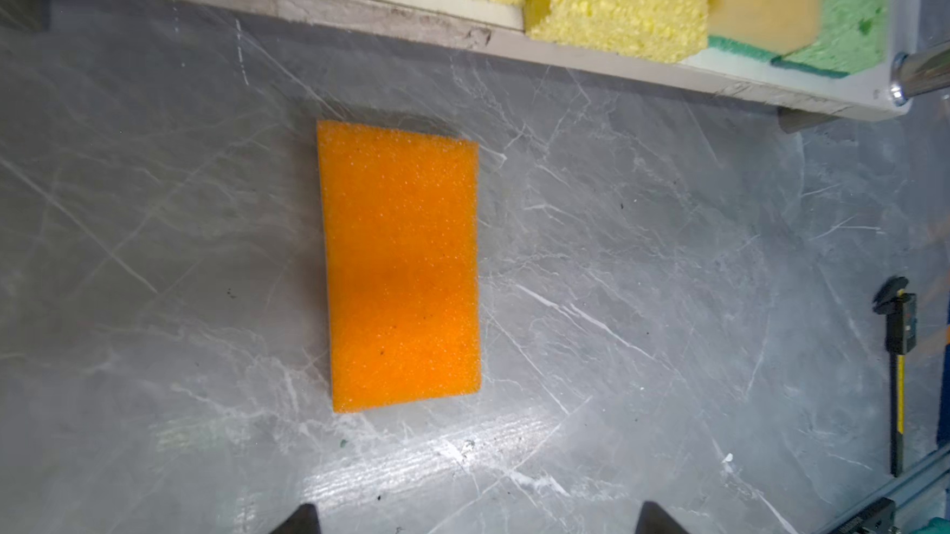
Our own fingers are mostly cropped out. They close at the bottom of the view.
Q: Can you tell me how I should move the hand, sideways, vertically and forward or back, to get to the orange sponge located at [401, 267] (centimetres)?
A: left by 3.3 cm; up by 3.3 cm; forward by 9.5 cm
